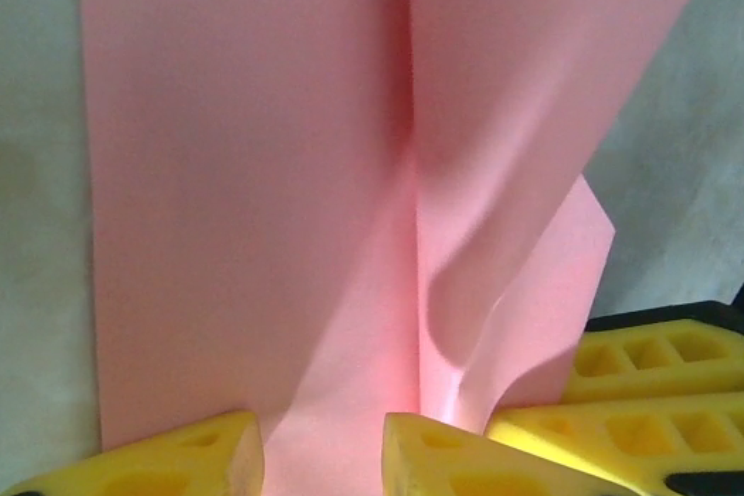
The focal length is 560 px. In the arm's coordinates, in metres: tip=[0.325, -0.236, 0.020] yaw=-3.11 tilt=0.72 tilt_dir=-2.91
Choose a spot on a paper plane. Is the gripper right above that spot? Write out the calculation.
Paper plane: pixel (252, 173)
Where the gripper would land: (293, 419)
Error right in the picture ≈ -0.007 m
Error up in the picture ≈ 0.045 m
Picture right, in the arm's axes = (cos(yaw), sin(yaw)) = (cos(-3.11), sin(-3.11)) = (-1.000, -0.032)
Picture up, in the arm's axes = (-sin(yaw), cos(yaw)) = (0.032, -1.000)
Move = error right × picture right + error up × picture up = -0.007 × (-1.000, -0.032) + 0.045 × (0.032, -1.000) = (0.008, -0.045) m
New position = tip + move = (0.325, -0.236) + (0.008, -0.045) = (0.333, -0.281) m
Distance to move = √(0.008² + (-0.045)²) = 0.046 m
Lined up (within 0.02 m)? 0.046 ≥ 0.02, so no
